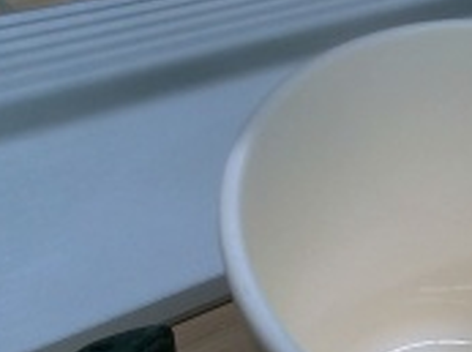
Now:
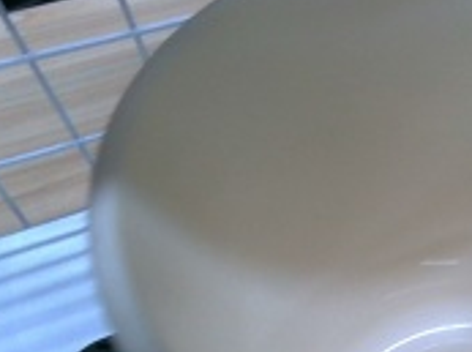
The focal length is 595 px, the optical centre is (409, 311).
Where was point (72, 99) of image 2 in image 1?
out of view
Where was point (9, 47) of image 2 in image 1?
out of view
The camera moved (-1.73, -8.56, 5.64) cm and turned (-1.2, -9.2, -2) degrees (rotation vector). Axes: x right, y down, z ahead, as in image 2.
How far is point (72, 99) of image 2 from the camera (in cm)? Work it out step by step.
In image 1: out of view, so can't triangulate
Estimated depth: about 23.3 cm
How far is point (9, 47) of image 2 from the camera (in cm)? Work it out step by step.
In image 1: out of view, so can't triangulate
Estimated depth: about 25.5 cm
